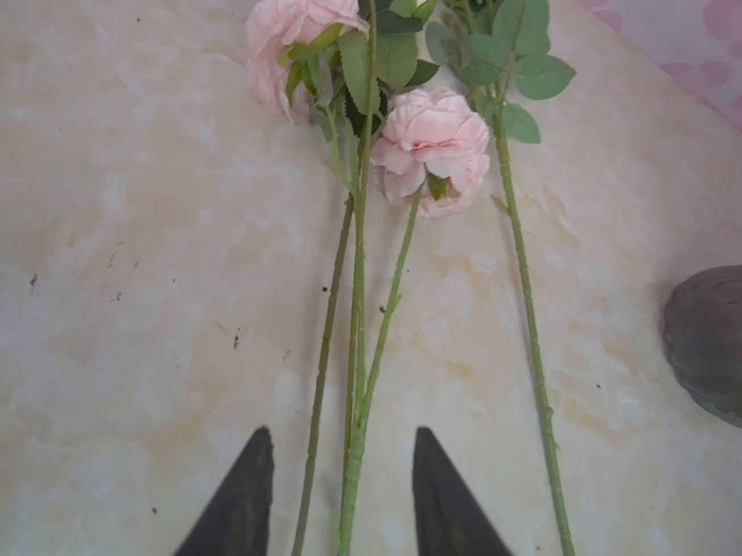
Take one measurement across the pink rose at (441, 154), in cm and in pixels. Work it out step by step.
Actual size ≈ 7.2 cm
Edges: (381, 131), (486, 172)
Size in pixels = √((486 - 381)² + (172 - 131)²) = 113 px
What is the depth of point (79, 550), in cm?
15.3
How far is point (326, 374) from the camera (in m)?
0.201
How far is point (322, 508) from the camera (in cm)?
18.2
